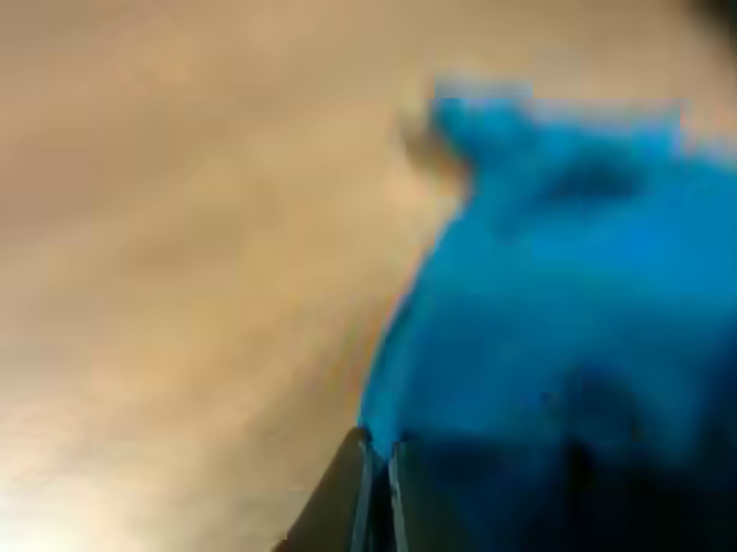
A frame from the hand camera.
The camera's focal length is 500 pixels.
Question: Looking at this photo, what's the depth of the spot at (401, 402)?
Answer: ~19.0 centimeters.

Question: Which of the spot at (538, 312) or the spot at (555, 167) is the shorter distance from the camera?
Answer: The spot at (538, 312).

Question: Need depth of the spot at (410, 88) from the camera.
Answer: ~28.2 centimeters.

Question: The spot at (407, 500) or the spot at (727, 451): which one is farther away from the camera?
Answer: The spot at (727, 451).

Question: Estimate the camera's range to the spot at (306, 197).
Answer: ~24.2 centimeters.

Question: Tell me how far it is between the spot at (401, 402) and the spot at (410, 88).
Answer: ~18.1 centimeters.

